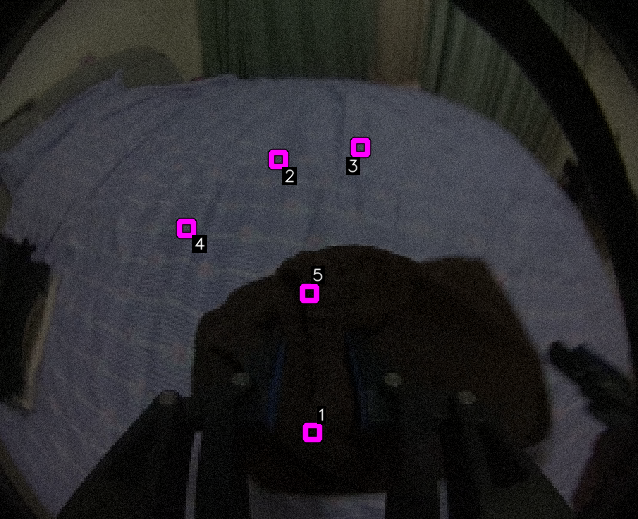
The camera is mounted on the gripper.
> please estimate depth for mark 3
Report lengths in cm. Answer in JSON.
{"result_cm": 41.5}
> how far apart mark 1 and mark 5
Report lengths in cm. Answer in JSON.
{"result_cm": 6.6}
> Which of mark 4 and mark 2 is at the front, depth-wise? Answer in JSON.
{"result": "mark 4"}
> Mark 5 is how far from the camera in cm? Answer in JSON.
{"result_cm": 12.0}
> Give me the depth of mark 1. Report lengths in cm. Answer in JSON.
{"result_cm": 7.1}
